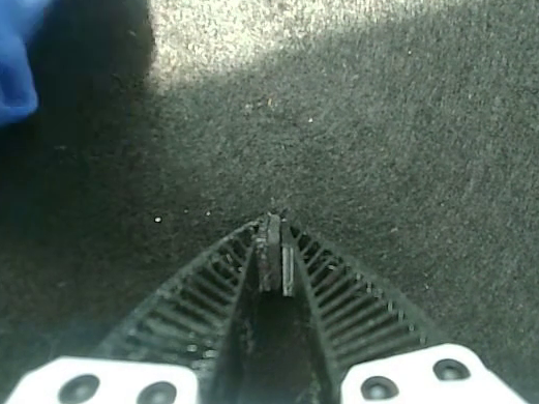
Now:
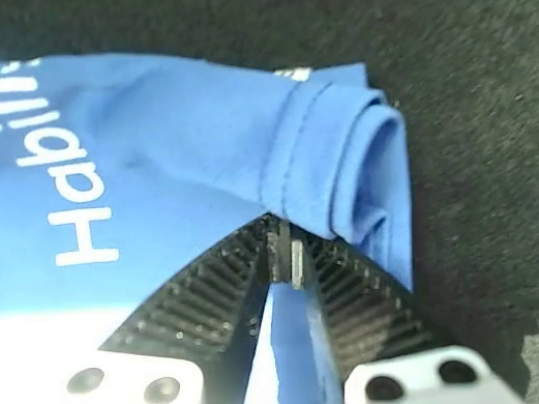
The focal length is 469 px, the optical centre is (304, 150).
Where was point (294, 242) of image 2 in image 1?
moved
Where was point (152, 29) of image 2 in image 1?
out of view
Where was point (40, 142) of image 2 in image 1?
out of view
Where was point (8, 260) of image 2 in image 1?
out of view
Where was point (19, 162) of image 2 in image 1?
out of view
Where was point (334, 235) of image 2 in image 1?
moved
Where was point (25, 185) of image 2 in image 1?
out of view
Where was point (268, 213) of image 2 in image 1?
moved
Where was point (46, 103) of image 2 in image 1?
out of view
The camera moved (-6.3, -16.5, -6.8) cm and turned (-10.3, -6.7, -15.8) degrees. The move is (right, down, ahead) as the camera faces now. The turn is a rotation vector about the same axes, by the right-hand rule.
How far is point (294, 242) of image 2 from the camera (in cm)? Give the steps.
Same point in image 1: it moved, so can't triangulate
Depth by eye ~ 12.3 cm
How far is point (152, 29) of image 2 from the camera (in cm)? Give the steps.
Same point in image 1: out of view, so can't triangulate
Depth by eye ~ 14.7 cm
